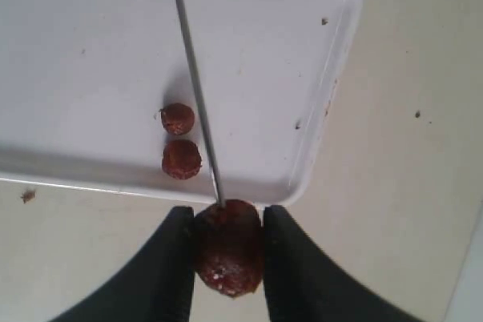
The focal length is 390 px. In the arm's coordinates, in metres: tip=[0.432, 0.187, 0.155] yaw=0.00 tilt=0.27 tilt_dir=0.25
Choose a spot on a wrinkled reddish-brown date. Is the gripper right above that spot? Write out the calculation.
Wrinkled reddish-brown date: at (228, 247)
Spot straight below the gripper: (230, 236)
Error right in the picture: about -0.003 m
Error up in the picture: about 0.002 m
Picture right, in the arm's axes = (cos(yaw), sin(yaw)) = (cos(0.00), sin(0.00)) = (1.000, 0.000)
Picture up, in the arm's axes = (-sin(yaw), cos(yaw)) = (0.000, 1.000)
Move = error right * picture right + error up * picture up = -0.003 * (1.000, 0.000) + 0.002 * (0.000, 1.000) = (-0.003, 0.002) m
Goal = tip + move = (0.432, 0.187) + (-0.003, 0.002) = (0.429, 0.189) m
Distance to move = sqrt((-0.003)^2 + 0.002^2) = 0.004 m
Lined up (within 0.02 m)? 0.004 < 0.02, so yes
